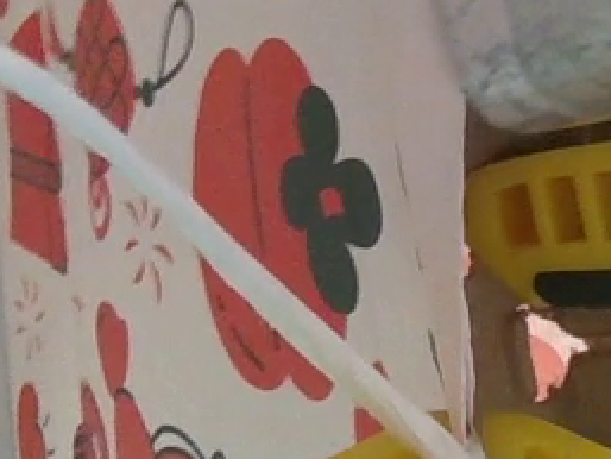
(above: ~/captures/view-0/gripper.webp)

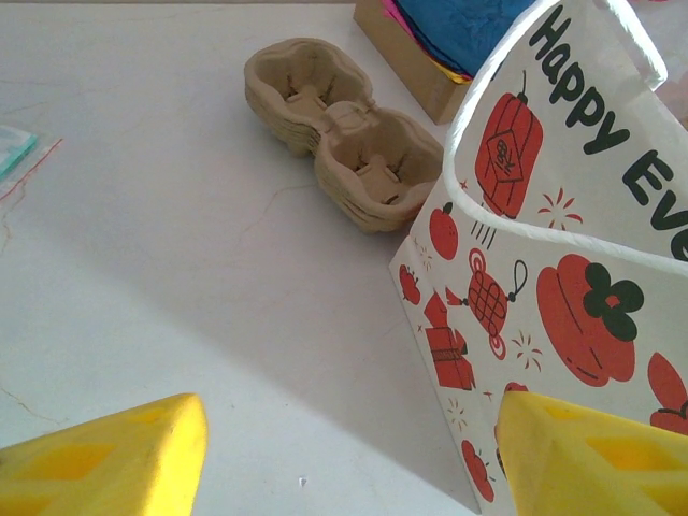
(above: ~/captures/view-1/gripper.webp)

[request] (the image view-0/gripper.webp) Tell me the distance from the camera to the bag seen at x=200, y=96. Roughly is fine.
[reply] 14 centimetres.
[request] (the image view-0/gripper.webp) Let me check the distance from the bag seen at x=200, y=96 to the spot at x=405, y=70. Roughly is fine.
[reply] 6 centimetres.
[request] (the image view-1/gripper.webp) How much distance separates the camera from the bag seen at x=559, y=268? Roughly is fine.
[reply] 19 centimetres.
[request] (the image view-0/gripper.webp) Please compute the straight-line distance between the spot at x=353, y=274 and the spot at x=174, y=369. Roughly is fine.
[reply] 8 centimetres.
